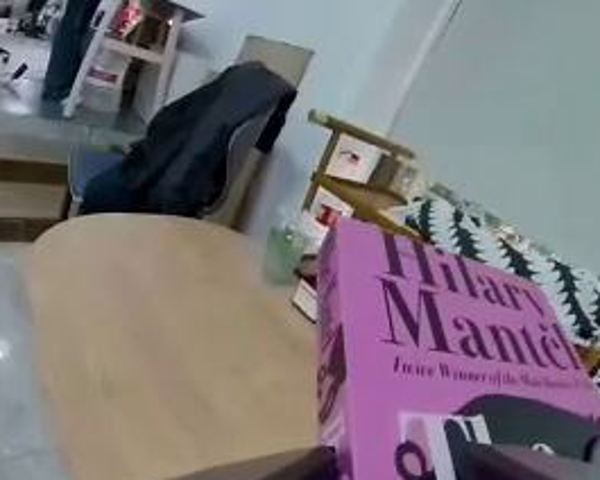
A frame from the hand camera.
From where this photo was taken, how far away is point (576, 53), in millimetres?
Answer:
720
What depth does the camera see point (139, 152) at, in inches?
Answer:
40.8
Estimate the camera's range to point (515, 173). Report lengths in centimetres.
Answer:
85.7
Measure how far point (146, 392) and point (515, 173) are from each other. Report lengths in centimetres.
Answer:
100.6
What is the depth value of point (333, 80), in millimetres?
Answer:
1189
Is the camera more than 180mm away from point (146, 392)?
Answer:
yes
